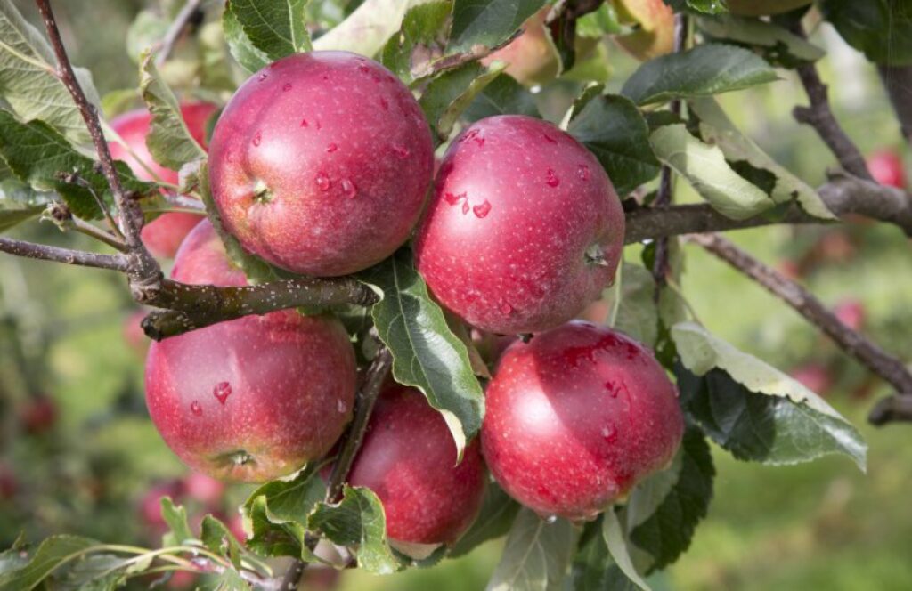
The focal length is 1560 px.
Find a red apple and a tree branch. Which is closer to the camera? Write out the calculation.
Red apple: at (248, 382), depth ≈ 55.7 cm
Tree branch: at (244, 301), depth ≈ 50.4 cm
Compare the depths: 50.4 < 55.7
Closer: tree branch
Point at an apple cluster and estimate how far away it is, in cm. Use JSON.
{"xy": [476, 261], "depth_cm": 52.2}
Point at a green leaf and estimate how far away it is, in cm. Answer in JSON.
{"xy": [426, 346], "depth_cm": 52.4}
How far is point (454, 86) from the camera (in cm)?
55.0
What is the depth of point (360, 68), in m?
0.53
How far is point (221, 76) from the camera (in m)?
0.83
